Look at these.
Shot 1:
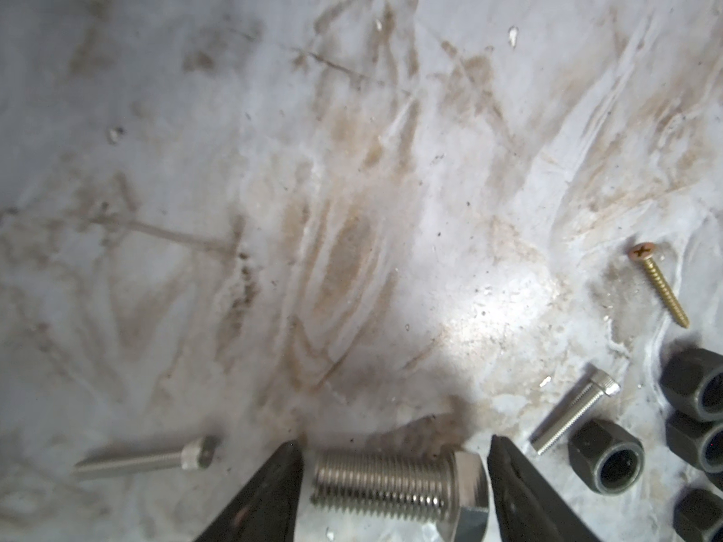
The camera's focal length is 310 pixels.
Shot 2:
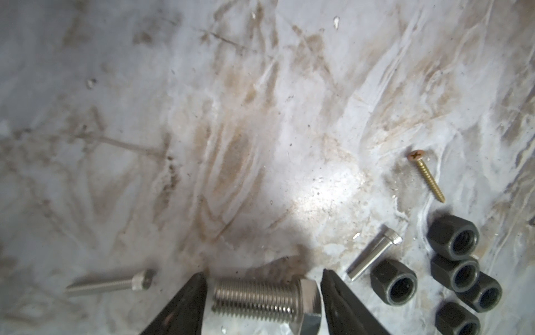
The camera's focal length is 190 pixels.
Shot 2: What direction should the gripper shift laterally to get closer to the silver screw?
right
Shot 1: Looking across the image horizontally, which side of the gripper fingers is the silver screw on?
right
